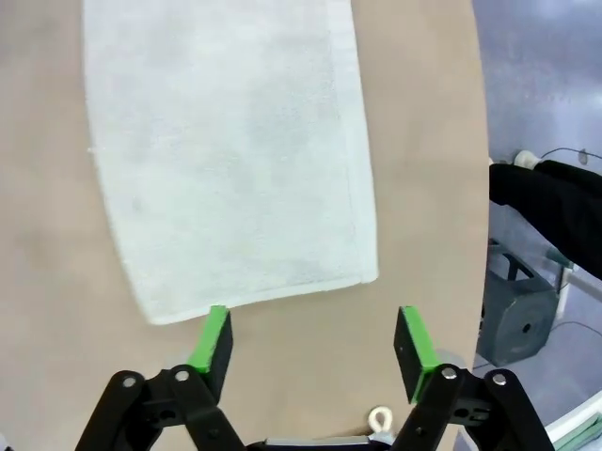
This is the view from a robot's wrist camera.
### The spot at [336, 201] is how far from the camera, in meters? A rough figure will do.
Close to 0.23 m.

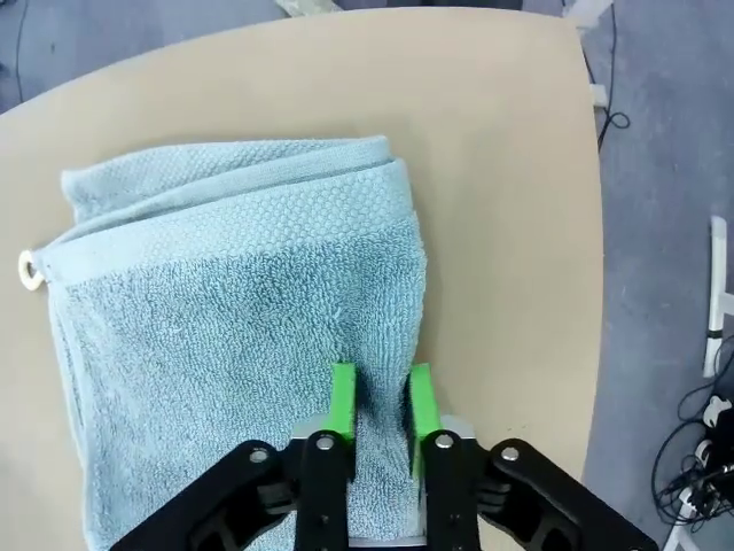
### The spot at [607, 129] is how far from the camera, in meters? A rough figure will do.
Close to 0.95 m.

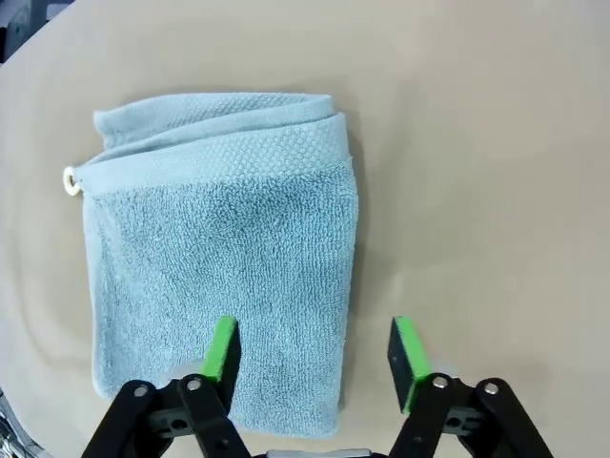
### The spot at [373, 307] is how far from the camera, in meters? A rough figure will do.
Close to 0.17 m.

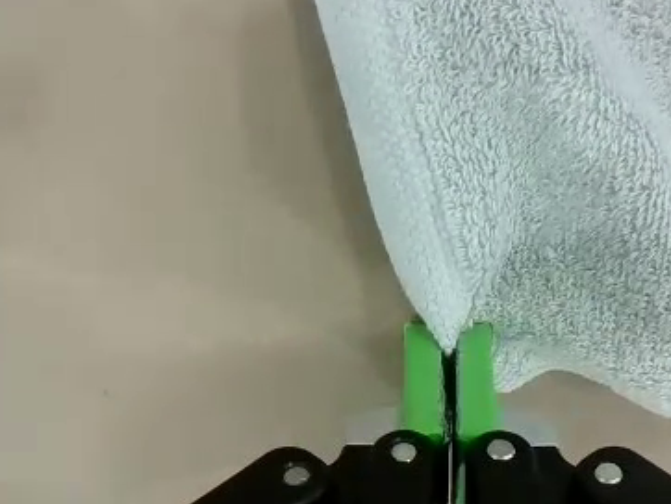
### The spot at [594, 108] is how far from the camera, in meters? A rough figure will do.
Close to 0.13 m.

